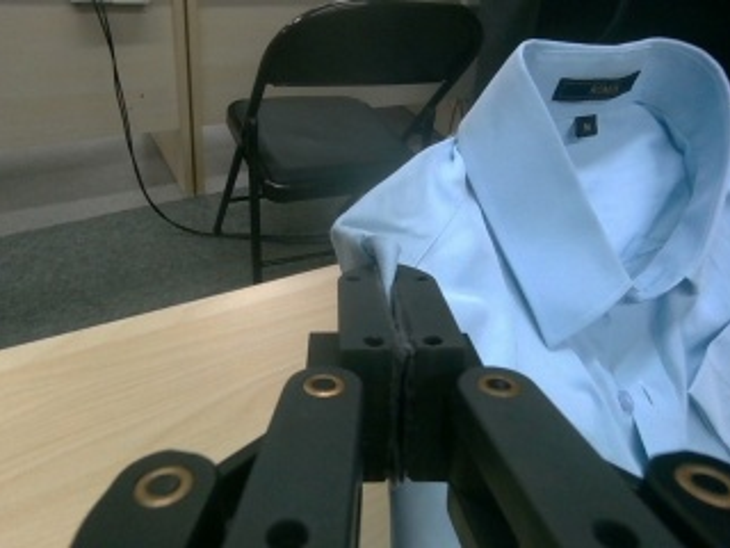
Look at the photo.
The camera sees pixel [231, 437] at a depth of thirty-two centimetres.
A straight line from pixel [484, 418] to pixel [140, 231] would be one hundred fifty centimetres long.
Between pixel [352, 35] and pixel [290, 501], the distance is ninety-three centimetres.
